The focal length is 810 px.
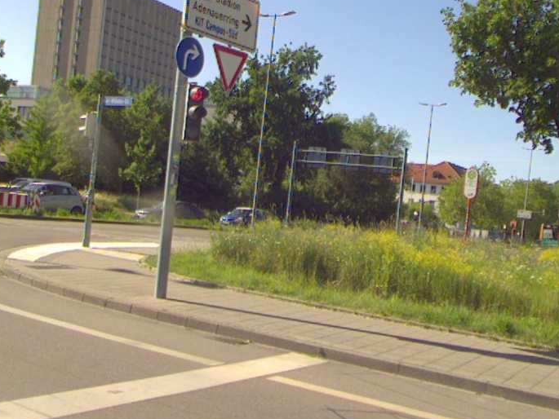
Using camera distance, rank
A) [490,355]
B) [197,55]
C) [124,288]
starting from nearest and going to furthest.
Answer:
[490,355]
[197,55]
[124,288]

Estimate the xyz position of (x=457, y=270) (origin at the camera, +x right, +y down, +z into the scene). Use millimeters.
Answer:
(3048, 1012, 13925)

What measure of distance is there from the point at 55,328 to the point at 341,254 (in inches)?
275

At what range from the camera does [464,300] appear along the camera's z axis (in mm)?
13573

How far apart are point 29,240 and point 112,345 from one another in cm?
1166

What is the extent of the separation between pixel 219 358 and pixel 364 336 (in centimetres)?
278

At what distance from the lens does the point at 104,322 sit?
10161 millimetres

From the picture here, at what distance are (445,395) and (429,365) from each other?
0.98 m

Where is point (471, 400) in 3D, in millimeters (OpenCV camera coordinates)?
(1952, 1880, 8263)

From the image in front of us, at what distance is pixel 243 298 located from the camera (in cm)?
1319

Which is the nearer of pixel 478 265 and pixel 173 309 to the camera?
pixel 173 309

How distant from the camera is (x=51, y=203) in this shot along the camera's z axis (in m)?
36.5

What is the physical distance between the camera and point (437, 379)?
8.97 metres

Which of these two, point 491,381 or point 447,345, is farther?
point 447,345

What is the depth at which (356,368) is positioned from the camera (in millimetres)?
9276

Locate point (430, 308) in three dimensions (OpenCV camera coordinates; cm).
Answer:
(244, 155, 1314)

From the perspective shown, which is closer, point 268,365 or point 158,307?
point 268,365

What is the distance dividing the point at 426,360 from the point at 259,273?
5.90 metres

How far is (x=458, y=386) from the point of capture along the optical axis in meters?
8.84

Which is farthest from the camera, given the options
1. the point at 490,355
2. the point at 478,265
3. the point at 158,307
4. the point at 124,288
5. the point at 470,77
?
the point at 470,77

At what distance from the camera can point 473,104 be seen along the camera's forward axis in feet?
94.0

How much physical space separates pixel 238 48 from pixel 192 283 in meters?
4.22

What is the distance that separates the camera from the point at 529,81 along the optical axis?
25044 mm
